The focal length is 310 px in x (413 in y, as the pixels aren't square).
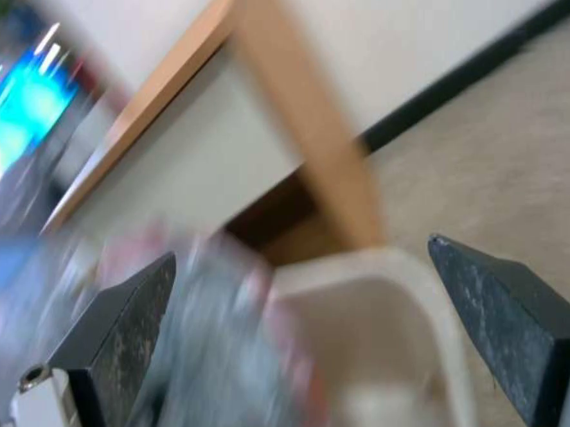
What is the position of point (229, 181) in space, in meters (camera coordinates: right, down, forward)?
(-0.077, -0.033, 0.429)

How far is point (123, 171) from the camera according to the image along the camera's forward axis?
0.417 meters

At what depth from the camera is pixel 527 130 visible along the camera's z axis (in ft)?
1.892

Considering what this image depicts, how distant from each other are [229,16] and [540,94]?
0.594 meters

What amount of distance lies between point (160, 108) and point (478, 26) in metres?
0.655

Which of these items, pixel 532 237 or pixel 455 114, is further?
pixel 455 114

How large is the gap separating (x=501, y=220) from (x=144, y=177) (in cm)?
55.9

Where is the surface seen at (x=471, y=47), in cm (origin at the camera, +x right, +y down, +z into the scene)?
(40.0, -26.7, 68.2)

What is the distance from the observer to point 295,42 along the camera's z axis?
24.15 inches

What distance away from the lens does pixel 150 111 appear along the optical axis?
35.8cm

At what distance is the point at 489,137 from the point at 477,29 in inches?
7.16

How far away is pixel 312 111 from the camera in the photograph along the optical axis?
0.531m

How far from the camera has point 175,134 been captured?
1.281 feet

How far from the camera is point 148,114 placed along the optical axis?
360 millimetres

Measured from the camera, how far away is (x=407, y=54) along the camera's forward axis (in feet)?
2.266

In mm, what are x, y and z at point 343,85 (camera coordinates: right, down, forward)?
(134, -220, 728)

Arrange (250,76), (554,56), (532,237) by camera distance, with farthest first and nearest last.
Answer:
(554,56)
(532,237)
(250,76)

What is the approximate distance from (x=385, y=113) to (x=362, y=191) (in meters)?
0.205

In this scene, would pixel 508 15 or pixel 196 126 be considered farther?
pixel 508 15

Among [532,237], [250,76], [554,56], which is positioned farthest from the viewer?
[554,56]

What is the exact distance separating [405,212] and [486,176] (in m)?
0.148

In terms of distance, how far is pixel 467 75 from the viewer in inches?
27.86

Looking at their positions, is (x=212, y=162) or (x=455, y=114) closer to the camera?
(x=212, y=162)
